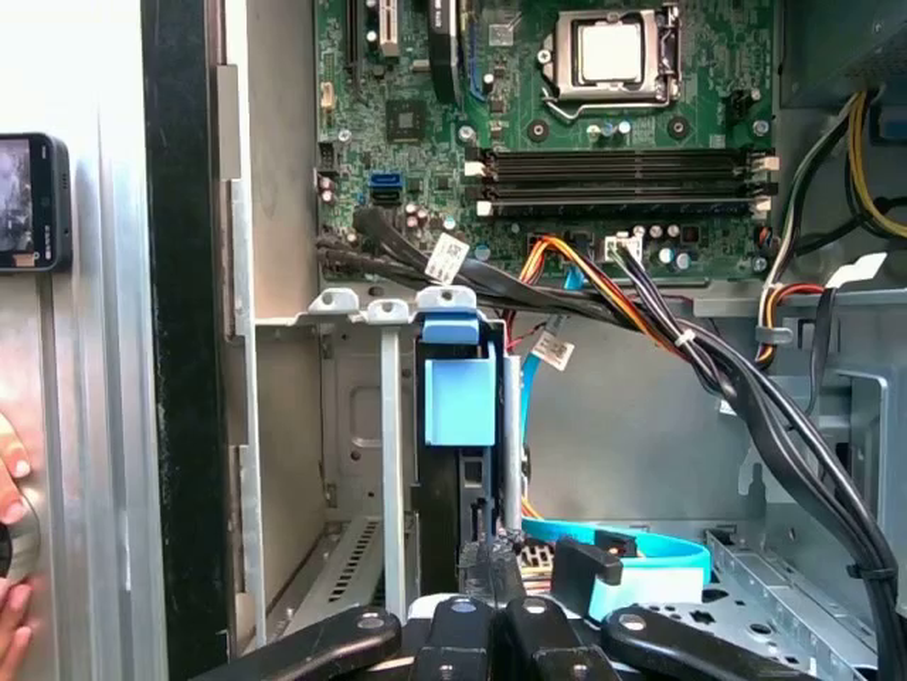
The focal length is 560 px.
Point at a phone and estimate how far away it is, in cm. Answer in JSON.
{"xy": [36, 209], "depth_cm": 31.6}
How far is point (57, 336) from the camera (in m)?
0.334
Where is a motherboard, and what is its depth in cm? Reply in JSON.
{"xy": [499, 124], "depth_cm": 30.0}
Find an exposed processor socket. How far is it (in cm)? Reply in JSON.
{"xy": [605, 57], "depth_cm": 29.2}
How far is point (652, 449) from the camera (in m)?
0.327
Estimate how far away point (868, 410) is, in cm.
28.8
